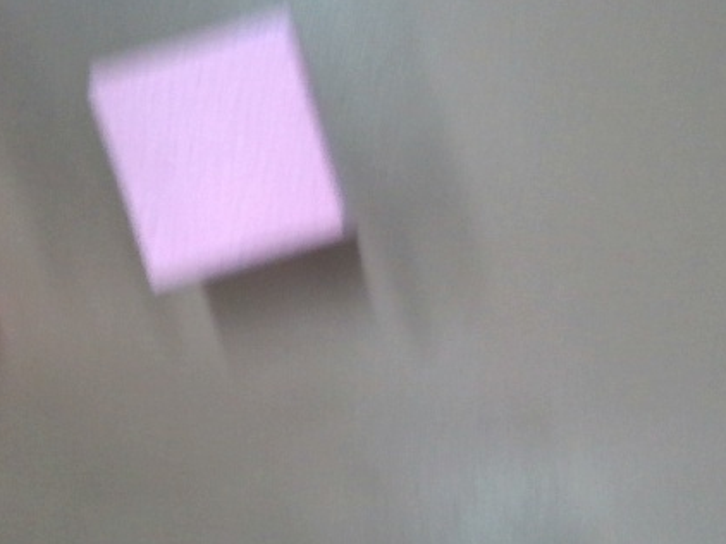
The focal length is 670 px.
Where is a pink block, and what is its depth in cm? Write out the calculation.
Pixel: (205, 116)
Edges: (117, 180), (317, 122)
Size in the image = √((317 − 117)² + (180 − 122)²) = 208 px
Real size ≈ 6.0 cm
Depth = focal length × real size / size in the image = 670 × 6.0 / 208 = 19.3 cm
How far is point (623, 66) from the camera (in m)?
0.25
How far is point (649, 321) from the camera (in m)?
0.26
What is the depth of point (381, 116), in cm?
24.8
